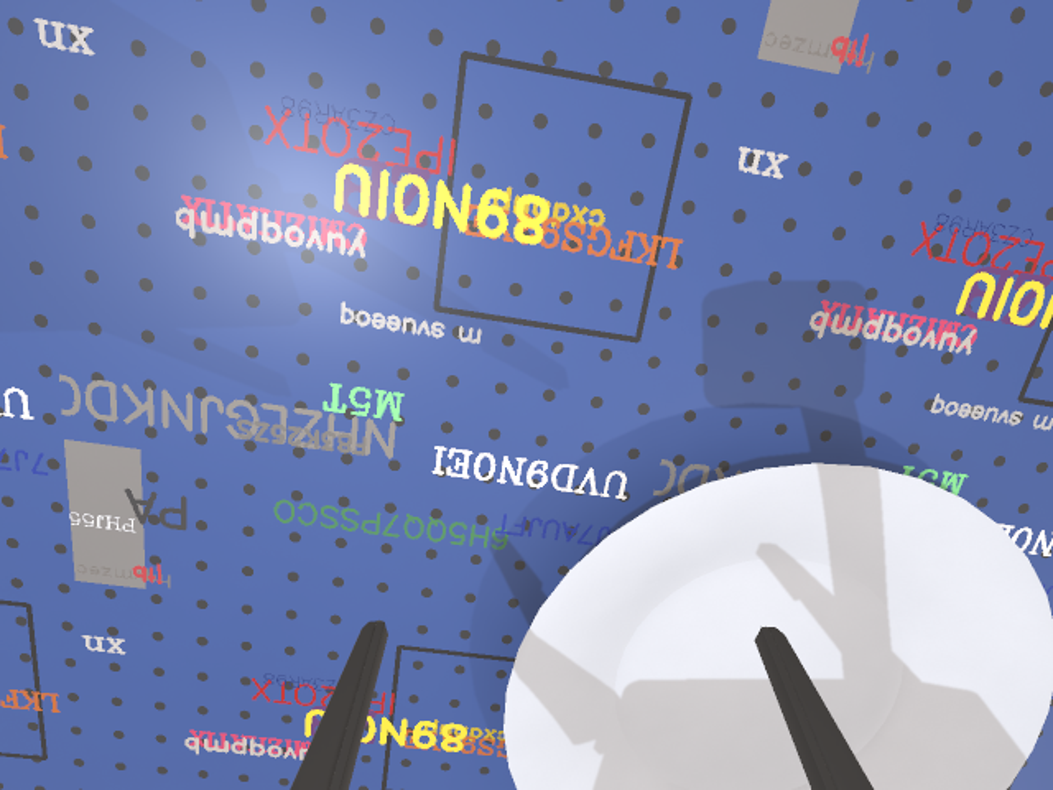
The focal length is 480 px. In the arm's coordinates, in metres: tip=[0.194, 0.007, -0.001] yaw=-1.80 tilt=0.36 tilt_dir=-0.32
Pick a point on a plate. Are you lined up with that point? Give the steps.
Plate: pixel (851, 601)
Spot straight below the gripper: (552, 509)
Error right in the picture ~ 0.111 m
Error up in the picture ~ -0.036 m
Picture right, in the arm's axes = (cos(yaw), sin(yaw)) = (cos(-1.80), sin(-1.80)) = (-0.227, -0.974)
Picture up, in the arm's axes = (-sin(yaw), cos(yaw)) = (0.974, -0.227)
Move = error right * picture right + error up * picture up = 0.111 * (-0.227, -0.974) + (-0.036) * (0.974, -0.227) = (-0.060, -0.100) m
Target = tip + move = (0.194, 0.007) + (-0.060, -0.100) = (0.134, -0.093) m
Length of the move = sqrt((-0.060)**2 + (-0.100)**2) = 0.117 m
Lined up (within 0.02 m)? 0.117 >= 0.02, so no
